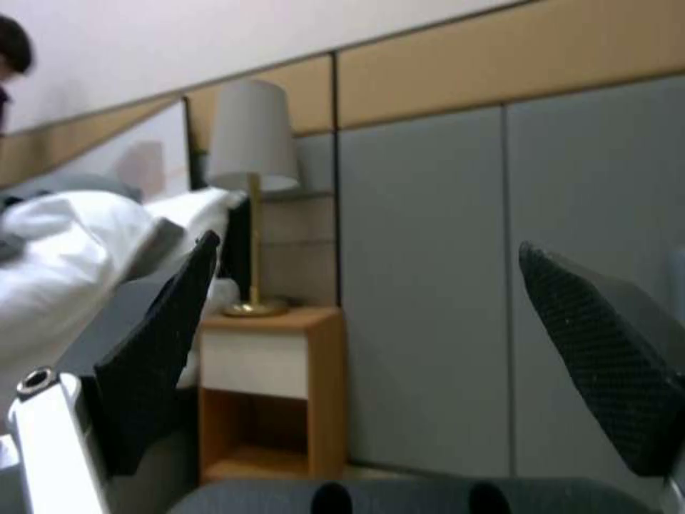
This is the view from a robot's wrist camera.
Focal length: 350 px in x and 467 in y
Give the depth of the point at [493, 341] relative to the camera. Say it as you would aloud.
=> one thousand sixty-one millimetres
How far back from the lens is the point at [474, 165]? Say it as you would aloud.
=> one thousand seventy-four millimetres
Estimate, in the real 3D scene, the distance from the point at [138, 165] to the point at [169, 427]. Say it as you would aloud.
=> eight hundred seventy-one millimetres
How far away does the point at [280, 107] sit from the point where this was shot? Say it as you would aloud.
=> one thousand one hundred thirty-three millimetres
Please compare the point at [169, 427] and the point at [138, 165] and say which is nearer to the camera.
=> the point at [169, 427]
